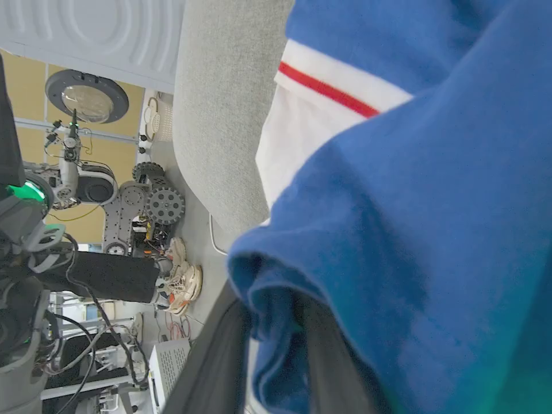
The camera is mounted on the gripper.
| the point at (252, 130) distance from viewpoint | 7.9 inches |
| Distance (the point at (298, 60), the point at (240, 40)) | 3.4 inches |
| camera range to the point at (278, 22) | 6.7 inches |
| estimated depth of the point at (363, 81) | 4.8 inches |
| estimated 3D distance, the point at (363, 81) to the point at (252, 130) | 3.7 inches |
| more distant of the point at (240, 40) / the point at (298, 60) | the point at (240, 40) |
